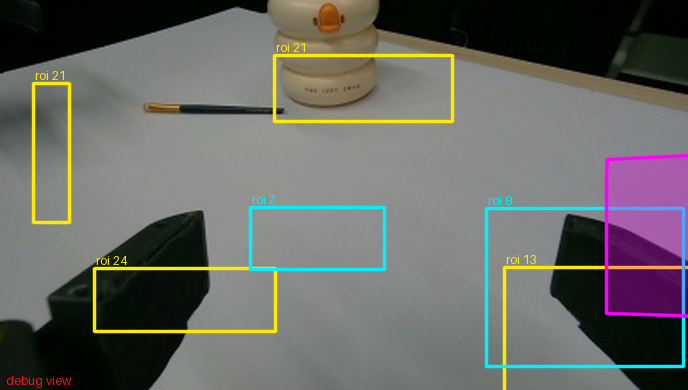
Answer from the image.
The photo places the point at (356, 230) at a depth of 229 millimeters.
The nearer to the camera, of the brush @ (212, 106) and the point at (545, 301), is the point at (545, 301).
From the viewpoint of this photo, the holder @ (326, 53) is 316 millimeters away.
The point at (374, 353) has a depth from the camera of 170 millimeters.
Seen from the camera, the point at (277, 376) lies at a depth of 164 millimeters.
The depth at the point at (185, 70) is 448 millimeters.
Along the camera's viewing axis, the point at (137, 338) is 63 millimeters out.
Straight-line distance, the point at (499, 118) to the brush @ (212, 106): 279 millimeters.
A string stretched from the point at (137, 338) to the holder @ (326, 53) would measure 296 millimeters.
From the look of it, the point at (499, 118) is 323 millimeters from the camera.
